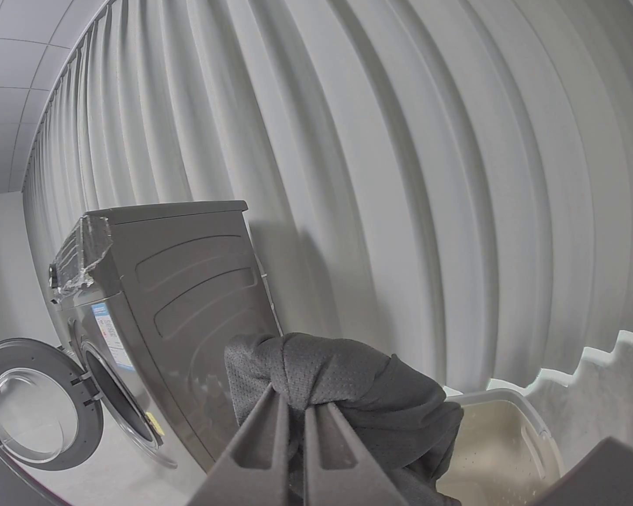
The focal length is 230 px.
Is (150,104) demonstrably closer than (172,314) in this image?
No

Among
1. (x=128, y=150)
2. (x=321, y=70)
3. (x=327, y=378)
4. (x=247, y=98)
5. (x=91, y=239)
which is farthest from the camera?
(x=128, y=150)

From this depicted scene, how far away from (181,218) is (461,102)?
776 millimetres

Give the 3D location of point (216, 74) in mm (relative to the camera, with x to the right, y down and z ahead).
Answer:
(-339, -648, 637)

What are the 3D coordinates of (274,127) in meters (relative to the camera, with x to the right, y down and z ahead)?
(-0.130, -0.416, 0.683)

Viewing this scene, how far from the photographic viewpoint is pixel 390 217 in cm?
62.6

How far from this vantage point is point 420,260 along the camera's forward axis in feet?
1.994

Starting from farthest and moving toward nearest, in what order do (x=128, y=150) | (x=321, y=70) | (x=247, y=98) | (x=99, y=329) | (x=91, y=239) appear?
(x=128, y=150) → (x=247, y=98) → (x=321, y=70) → (x=99, y=329) → (x=91, y=239)

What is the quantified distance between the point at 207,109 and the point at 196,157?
0.209m

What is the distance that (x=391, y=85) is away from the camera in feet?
1.789

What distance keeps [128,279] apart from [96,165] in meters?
1.333

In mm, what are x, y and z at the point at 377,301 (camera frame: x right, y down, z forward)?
(202, 157, 734)

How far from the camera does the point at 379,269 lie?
702mm

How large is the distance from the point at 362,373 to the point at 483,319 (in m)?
0.704

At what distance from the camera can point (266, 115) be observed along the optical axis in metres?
0.696

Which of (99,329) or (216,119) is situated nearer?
(99,329)

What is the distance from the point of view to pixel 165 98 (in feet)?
2.553

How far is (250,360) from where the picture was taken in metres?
0.084

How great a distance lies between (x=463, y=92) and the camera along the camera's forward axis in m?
0.517

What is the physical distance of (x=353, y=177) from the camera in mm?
674

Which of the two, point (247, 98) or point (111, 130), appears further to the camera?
point (111, 130)

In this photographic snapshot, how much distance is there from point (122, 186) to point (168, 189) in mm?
413

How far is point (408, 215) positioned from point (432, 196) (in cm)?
10.8
